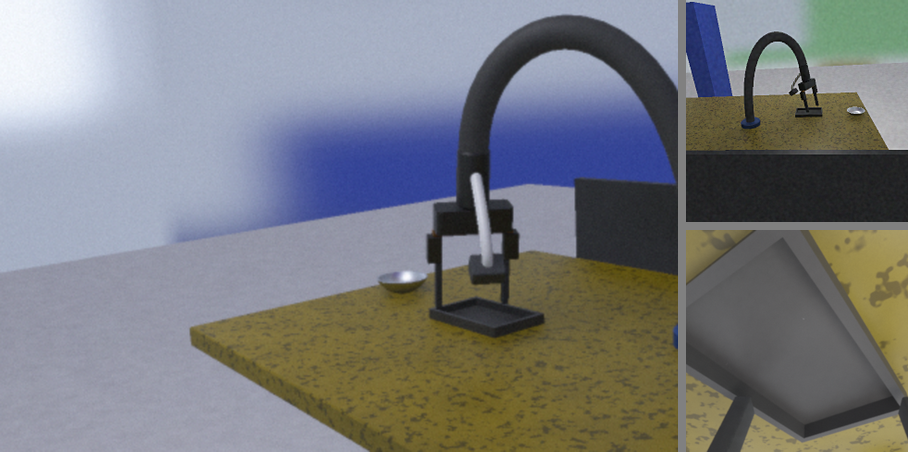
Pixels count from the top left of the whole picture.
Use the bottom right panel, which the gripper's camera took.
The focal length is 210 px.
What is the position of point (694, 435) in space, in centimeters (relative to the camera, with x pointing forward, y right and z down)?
(20.0, -9.2, 8.6)

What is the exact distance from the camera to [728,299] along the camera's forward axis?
0.321 ft

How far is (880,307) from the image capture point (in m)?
0.096

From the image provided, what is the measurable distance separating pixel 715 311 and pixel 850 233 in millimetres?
69

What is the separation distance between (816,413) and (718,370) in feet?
0.255

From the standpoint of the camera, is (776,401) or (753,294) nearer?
(753,294)

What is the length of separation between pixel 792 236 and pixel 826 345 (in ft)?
0.195

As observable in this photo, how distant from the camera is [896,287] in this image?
3.49 inches

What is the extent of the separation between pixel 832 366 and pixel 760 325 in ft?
0.159

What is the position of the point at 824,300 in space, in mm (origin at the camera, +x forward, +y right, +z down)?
(93, 13, -18)

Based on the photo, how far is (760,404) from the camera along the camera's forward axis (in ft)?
0.462

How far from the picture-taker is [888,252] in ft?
0.260

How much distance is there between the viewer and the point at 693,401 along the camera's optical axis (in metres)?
0.162

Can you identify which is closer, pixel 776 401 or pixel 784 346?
pixel 784 346

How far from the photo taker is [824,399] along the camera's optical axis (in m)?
0.146

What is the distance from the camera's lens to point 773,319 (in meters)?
0.103

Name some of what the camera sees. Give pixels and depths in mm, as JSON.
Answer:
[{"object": "tray", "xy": [776, 337], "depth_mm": 110}]
